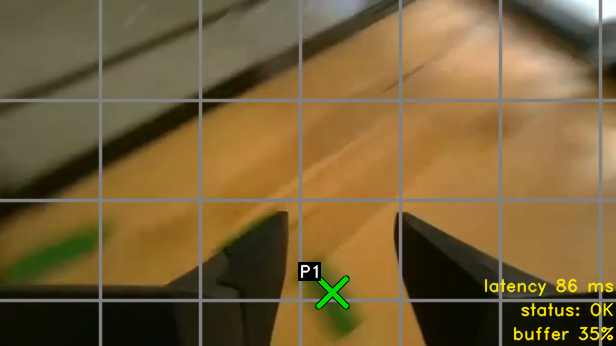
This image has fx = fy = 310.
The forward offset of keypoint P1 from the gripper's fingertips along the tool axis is 166 mm.
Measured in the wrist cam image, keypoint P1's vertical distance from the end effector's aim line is 169 mm down.
